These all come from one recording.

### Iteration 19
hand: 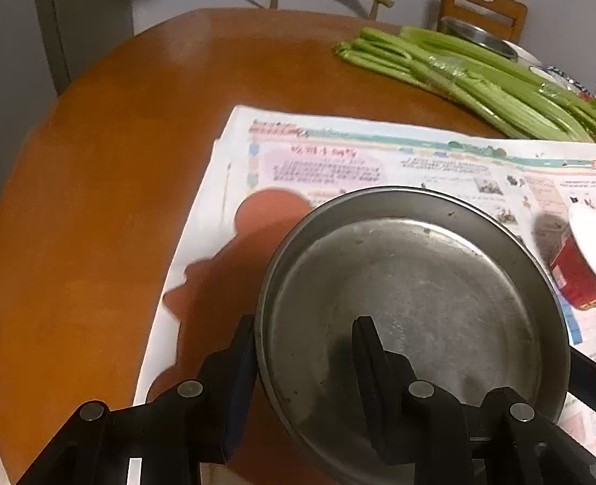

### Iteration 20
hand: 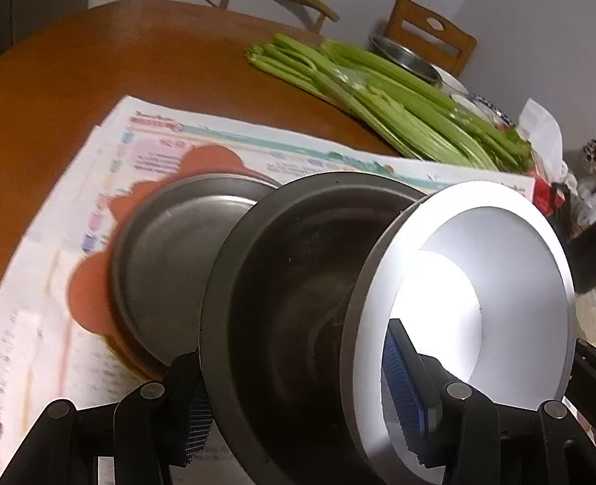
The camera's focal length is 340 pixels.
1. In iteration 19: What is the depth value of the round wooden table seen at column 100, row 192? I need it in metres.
It's 0.24 m away.
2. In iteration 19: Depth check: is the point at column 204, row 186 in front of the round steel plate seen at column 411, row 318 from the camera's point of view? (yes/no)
No
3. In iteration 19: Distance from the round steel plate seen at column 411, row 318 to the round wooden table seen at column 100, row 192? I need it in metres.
Roughly 0.25 m in a straight line.
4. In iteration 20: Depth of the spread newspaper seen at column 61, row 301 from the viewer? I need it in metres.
Estimated at 0.18 m.
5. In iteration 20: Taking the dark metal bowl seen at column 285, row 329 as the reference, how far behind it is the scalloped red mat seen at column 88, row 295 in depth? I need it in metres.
About 0.04 m.
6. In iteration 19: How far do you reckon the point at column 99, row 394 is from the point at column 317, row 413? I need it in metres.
I get 0.14 m.
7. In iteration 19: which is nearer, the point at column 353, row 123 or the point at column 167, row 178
Looks like the point at column 167, row 178.
